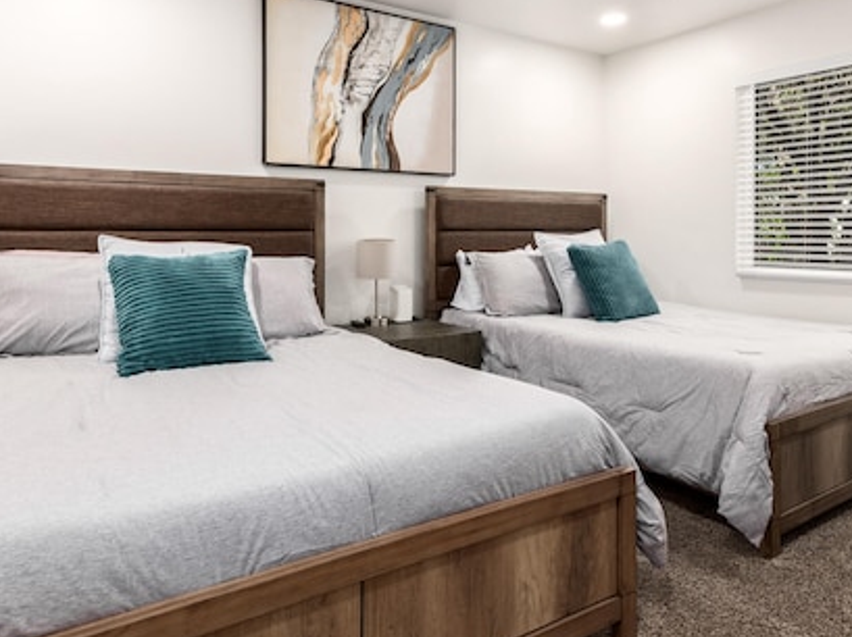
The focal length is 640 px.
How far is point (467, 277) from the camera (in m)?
3.865
